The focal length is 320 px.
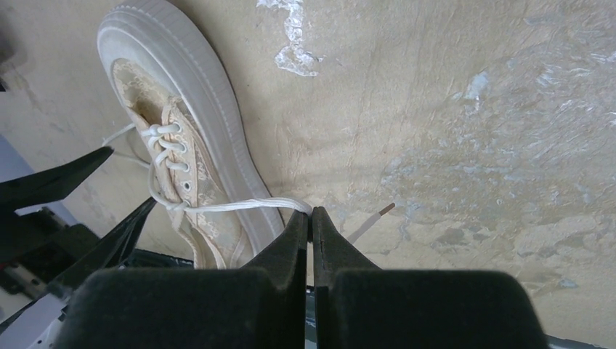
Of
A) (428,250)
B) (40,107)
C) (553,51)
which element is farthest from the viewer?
(40,107)

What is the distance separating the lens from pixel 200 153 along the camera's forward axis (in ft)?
0.781

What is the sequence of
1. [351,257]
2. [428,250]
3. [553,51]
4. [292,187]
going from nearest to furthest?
[351,257], [553,51], [428,250], [292,187]

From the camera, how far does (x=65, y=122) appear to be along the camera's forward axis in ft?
1.467

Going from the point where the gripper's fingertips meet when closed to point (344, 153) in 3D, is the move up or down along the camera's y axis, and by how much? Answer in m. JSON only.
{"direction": "up", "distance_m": 0.034}

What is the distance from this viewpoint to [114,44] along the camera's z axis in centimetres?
21.2

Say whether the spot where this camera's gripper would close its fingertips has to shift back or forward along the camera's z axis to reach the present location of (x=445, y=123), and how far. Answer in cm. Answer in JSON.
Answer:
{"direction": "forward", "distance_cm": 3.7}

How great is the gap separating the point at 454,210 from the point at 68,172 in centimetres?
32.9

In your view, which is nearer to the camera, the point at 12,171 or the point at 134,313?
the point at 134,313

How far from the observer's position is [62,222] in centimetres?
30.6

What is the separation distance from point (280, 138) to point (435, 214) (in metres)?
0.133

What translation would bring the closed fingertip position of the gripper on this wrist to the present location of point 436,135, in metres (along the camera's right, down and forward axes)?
(0.077, -0.042, 0.044)

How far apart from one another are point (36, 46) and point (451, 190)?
47.2 centimetres

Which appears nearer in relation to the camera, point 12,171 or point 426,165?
point 426,165

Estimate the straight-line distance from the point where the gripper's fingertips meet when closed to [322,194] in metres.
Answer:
0.125

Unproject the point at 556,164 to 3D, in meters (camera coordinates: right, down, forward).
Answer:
(0.132, -0.008, 0.170)

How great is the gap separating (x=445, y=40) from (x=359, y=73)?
0.052 m

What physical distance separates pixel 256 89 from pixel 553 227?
0.721 feet

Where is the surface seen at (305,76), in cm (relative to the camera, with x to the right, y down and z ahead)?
(-0.6, -7.0, 21.5)

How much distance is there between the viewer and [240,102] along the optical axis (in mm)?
259

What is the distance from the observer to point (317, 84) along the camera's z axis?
21.4cm

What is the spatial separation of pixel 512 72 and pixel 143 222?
34.8 centimetres

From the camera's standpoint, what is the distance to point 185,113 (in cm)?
22.7

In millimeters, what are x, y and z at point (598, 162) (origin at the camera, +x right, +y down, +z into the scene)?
(146, -9, 160)

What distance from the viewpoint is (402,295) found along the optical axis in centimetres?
3.3

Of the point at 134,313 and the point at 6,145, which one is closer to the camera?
the point at 134,313

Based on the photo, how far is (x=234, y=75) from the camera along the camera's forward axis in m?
0.244
